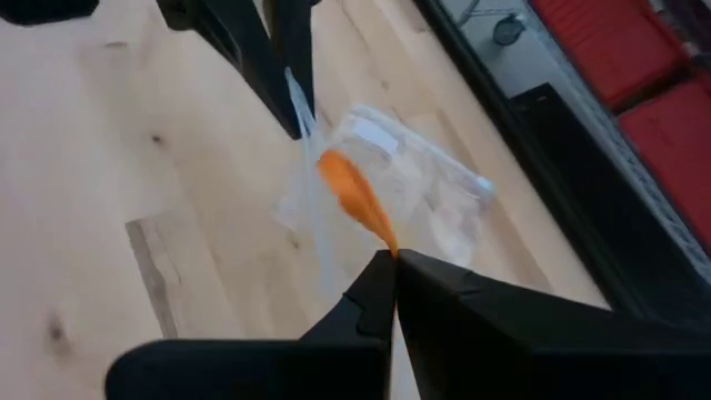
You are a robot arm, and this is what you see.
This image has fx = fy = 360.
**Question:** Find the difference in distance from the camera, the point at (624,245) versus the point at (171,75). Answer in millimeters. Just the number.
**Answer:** 300

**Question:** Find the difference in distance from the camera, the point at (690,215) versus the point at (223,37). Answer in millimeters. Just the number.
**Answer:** 798

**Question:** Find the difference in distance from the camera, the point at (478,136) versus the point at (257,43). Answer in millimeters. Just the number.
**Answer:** 250

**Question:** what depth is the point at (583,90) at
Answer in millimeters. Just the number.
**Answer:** 1063

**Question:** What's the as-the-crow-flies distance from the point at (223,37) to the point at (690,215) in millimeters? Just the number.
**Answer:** 1233

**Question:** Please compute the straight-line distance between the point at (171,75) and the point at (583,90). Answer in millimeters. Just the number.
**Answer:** 1151

